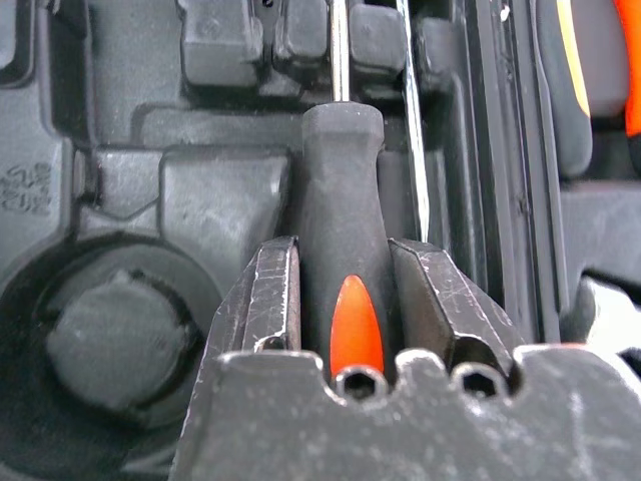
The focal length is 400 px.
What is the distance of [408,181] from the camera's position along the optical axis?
0.114 m

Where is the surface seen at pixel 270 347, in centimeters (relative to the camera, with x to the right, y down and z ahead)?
(-0.7, 1.6, 5.9)

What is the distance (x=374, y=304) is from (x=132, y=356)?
5.6 cm

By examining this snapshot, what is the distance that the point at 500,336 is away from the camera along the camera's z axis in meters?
0.060

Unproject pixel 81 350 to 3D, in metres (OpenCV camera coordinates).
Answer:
(-0.054, 0.026, 0.089)

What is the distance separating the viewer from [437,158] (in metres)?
0.114

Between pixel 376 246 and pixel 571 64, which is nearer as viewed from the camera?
pixel 376 246

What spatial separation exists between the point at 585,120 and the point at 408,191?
5.3cm

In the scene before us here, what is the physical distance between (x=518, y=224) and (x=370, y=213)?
45 millimetres

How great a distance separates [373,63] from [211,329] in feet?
0.271

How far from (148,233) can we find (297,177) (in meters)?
0.038

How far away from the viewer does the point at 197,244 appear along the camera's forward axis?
0.303 ft

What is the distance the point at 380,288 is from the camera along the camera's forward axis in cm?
8.3

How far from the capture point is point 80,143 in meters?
0.100

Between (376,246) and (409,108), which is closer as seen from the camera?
(376,246)

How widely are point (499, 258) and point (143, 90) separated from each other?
108 millimetres

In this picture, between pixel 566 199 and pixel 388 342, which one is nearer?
pixel 388 342

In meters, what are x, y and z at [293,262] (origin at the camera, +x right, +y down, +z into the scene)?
(-0.005, 0.005, 0.082)

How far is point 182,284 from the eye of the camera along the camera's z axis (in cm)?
9.3

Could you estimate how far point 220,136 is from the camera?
0.365ft

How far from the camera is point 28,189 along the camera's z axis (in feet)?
0.293
